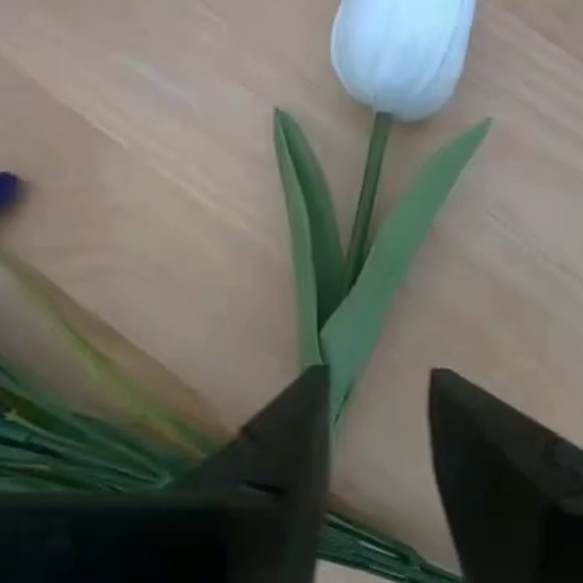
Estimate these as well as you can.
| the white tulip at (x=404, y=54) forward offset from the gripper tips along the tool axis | 4.2 centimetres. |
